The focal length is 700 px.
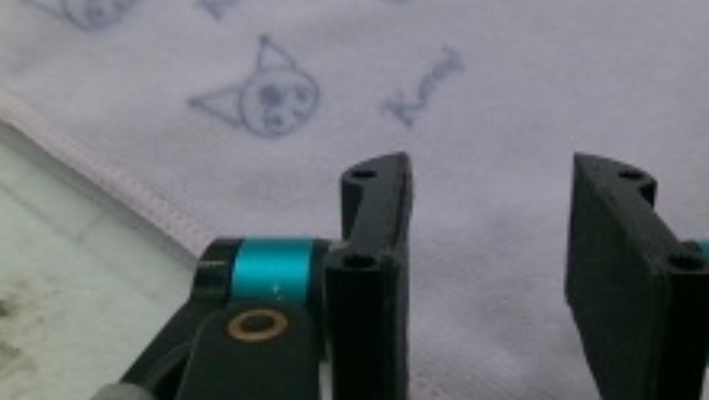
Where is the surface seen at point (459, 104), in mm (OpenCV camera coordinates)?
(27, -24, 176)

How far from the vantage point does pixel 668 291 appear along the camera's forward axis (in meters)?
0.07

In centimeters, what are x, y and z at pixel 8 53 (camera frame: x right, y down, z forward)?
(-9.3, -4.0, 19.8)

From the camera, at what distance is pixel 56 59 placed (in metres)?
0.20

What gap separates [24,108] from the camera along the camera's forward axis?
18.8cm

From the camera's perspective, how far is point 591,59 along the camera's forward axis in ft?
0.59

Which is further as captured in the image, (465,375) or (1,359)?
(1,359)

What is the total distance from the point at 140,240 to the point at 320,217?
0.138ft

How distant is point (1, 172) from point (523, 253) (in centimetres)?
12.7

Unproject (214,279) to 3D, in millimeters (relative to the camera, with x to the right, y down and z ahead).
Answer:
(-16, 9, 83)

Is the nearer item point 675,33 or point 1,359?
point 1,359

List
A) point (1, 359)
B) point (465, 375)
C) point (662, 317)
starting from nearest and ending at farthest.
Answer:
point (662, 317) → point (465, 375) → point (1, 359)

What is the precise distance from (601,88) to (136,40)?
125mm

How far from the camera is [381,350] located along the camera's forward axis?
7.5 cm

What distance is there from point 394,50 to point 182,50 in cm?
5.7

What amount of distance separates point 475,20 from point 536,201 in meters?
0.06

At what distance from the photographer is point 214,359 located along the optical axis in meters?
0.07

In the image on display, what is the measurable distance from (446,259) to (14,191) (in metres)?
0.10

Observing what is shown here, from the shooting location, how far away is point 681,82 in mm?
175

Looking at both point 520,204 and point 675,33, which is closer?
point 520,204

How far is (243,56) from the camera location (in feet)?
0.62

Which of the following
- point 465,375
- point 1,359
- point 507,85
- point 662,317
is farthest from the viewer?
point 507,85

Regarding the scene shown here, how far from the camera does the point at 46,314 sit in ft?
0.53
